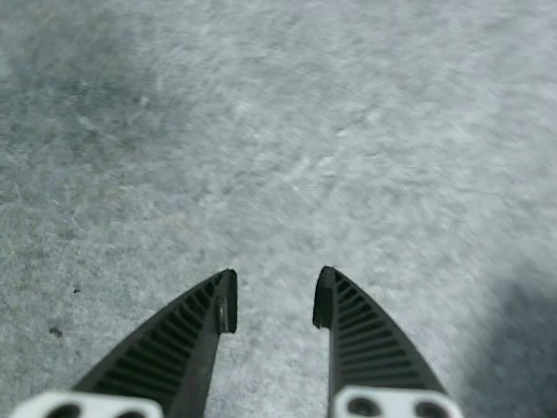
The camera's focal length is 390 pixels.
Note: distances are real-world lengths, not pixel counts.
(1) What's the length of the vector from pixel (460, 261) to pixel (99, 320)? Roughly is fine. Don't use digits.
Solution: twenty-two centimetres
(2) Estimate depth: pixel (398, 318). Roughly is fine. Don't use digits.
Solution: twenty-four centimetres
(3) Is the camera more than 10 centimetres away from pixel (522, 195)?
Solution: yes
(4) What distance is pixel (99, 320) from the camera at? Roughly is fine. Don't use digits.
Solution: twenty-four centimetres
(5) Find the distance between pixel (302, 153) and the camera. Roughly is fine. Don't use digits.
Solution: twenty-three centimetres
